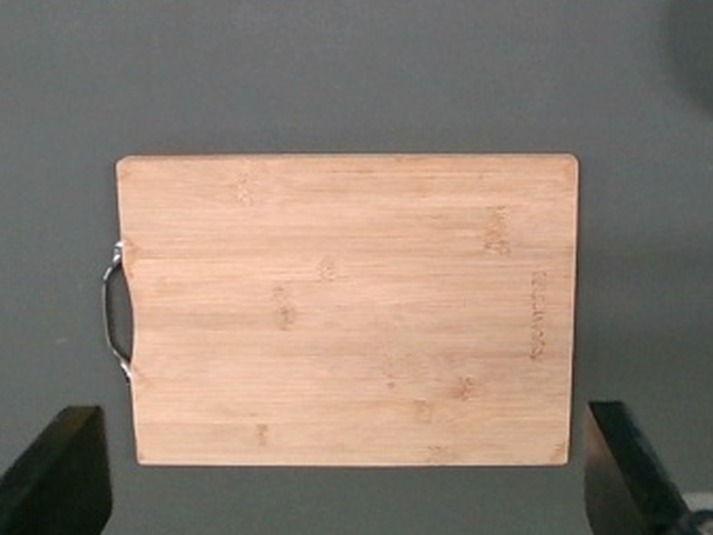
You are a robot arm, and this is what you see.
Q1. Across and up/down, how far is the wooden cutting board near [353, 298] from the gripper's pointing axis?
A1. 2.6 centimetres left / 8.7 centimetres down.

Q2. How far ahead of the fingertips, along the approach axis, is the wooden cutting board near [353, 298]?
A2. Approx. 43.4 centimetres.

